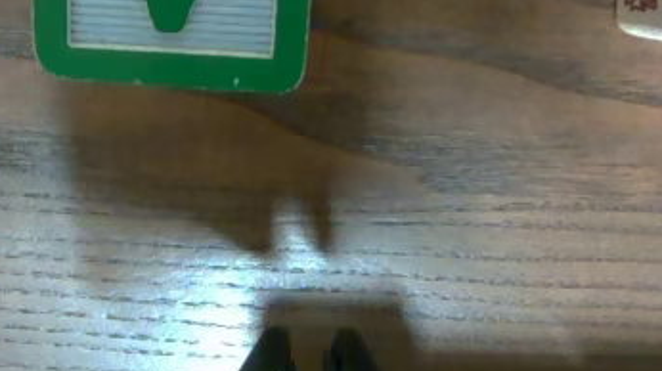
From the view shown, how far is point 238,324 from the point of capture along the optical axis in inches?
4.51

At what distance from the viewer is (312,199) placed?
0.108 metres

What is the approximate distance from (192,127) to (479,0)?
0.051m

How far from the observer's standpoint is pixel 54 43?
66 millimetres

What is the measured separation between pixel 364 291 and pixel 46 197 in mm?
58

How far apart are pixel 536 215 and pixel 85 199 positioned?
0.079 m

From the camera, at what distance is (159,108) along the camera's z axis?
0.325 feet

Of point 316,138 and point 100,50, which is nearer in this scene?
point 100,50

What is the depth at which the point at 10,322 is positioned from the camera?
10.8cm

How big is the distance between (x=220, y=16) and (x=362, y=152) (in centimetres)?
4.5

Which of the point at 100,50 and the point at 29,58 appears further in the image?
the point at 29,58

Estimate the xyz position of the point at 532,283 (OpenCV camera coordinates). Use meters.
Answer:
(0.038, 0.018, 0.120)

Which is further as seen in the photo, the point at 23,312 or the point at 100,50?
the point at 23,312

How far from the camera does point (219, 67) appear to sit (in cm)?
6.9

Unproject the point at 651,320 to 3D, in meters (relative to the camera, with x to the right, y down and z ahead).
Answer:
(0.063, 0.026, 0.127)

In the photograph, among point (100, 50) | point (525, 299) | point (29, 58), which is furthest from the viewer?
point (525, 299)

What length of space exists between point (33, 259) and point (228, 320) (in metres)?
0.036

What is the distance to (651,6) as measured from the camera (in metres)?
0.094

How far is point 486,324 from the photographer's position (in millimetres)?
122

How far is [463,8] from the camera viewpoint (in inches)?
3.95

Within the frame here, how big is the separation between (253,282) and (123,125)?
3.6 cm

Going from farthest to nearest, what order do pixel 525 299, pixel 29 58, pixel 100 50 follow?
pixel 525 299 → pixel 29 58 → pixel 100 50

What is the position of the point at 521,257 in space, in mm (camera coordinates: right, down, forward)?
(35, 13, 118)
